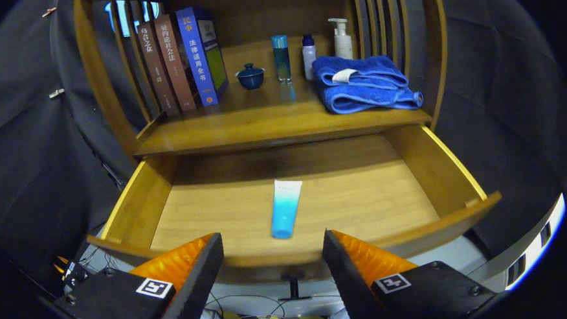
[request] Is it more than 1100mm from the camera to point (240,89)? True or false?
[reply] false
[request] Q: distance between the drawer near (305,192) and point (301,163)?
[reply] 84mm
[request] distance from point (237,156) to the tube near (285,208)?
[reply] 197mm
